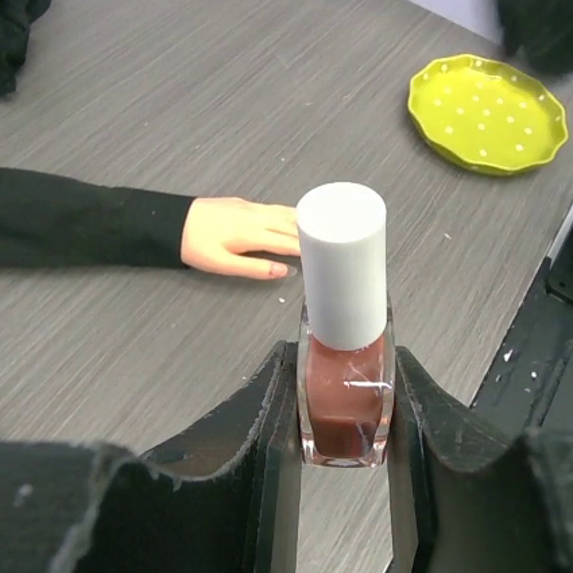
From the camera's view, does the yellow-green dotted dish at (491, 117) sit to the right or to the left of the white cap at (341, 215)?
right
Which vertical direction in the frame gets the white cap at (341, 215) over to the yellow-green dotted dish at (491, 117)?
up
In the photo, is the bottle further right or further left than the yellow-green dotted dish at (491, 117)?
left
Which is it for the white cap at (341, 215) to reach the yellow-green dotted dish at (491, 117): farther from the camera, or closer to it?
farther
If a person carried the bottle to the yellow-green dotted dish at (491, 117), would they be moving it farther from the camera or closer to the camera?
farther
